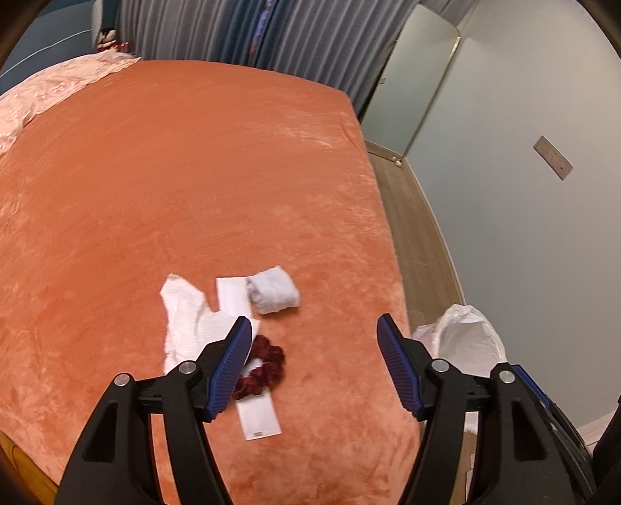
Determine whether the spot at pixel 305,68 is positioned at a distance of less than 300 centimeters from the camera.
yes
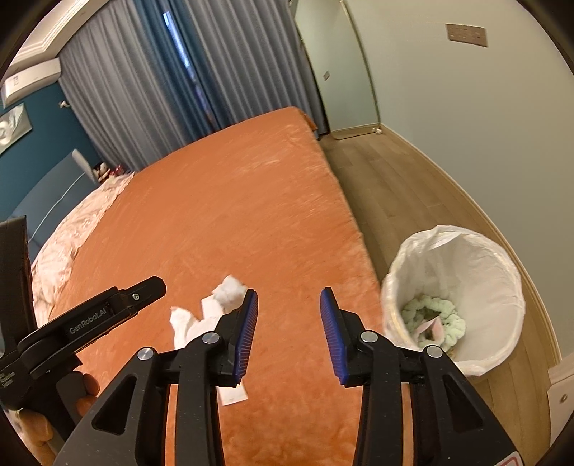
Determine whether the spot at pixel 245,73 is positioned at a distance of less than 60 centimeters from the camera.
no
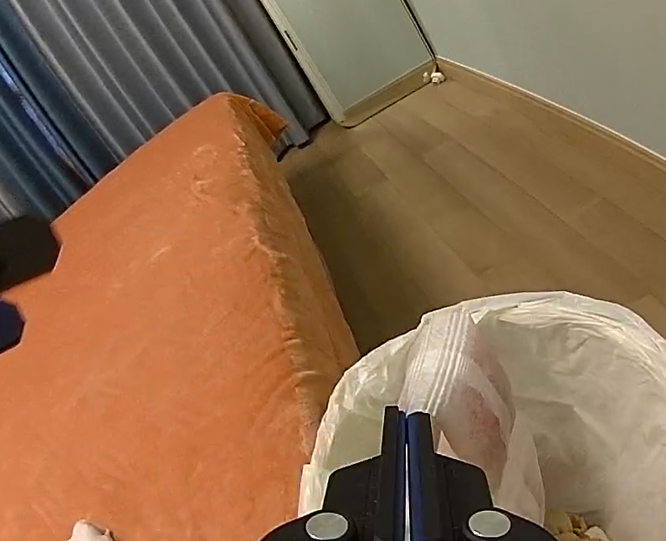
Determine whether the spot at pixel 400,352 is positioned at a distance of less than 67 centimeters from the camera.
yes
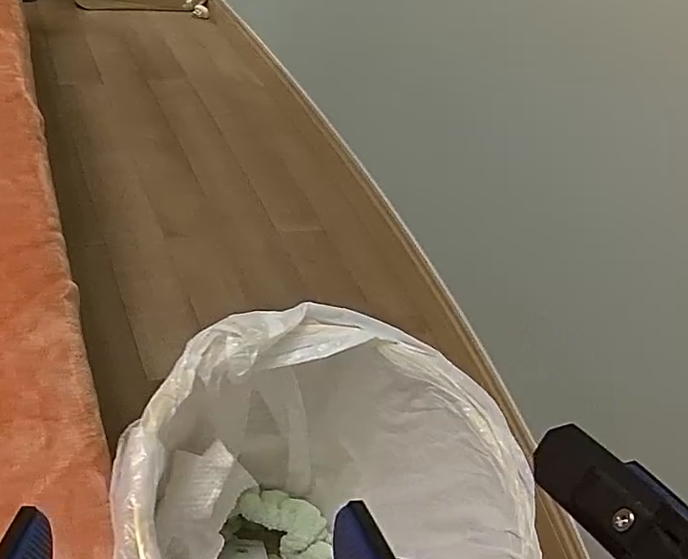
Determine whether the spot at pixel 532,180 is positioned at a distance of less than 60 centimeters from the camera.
no
